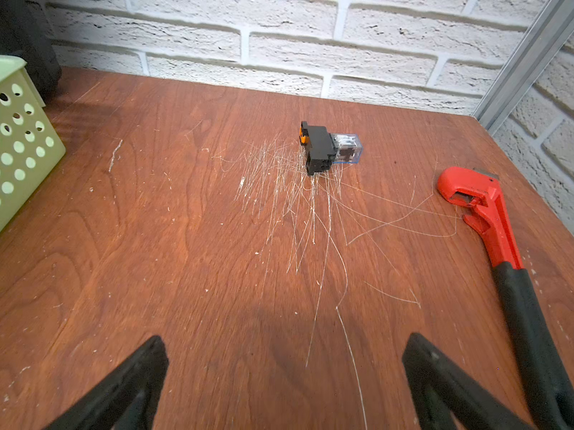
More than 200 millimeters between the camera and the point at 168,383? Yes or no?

no

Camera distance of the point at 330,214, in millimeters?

about 242 millimeters

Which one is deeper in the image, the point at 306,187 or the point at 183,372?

the point at 306,187

